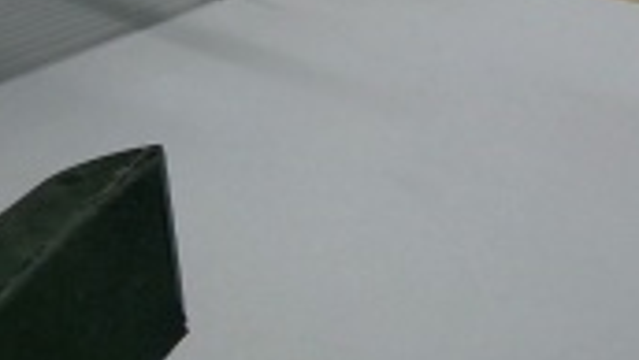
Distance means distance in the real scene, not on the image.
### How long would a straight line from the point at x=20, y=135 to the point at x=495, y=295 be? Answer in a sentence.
A straight line from the point at x=20, y=135 to the point at x=495, y=295 would be 207 millimetres long.

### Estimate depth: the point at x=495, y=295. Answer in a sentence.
The point at x=495, y=295 appears at a camera distance of 239 millimetres.

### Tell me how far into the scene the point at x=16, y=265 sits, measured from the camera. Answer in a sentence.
The distance between the lens and the point at x=16, y=265 is 73 millimetres.

